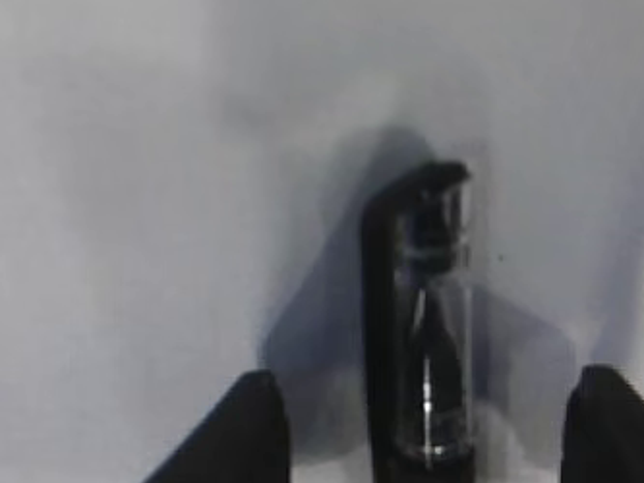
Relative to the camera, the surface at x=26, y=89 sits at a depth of 11.1 centimeters.
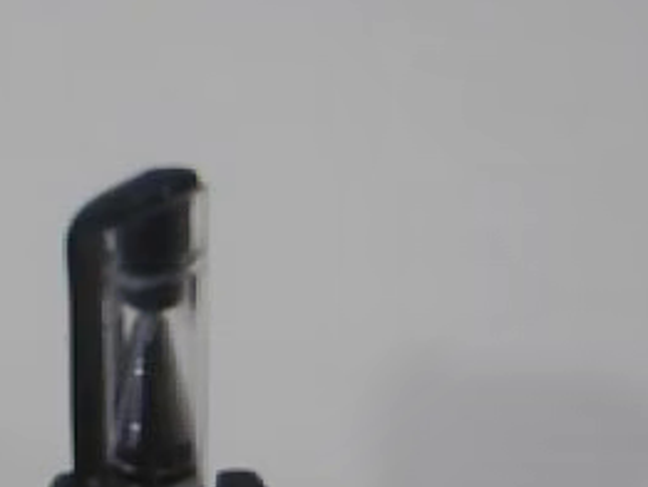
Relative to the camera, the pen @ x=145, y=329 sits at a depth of 10.5 centimeters.
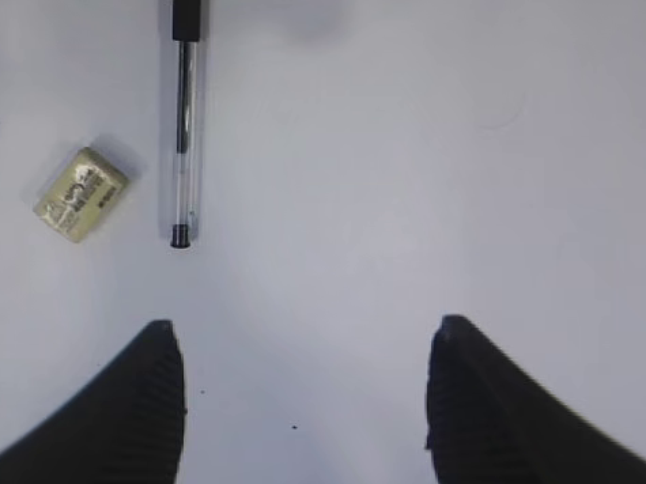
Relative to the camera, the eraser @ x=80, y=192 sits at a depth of 26.0 centimeters.
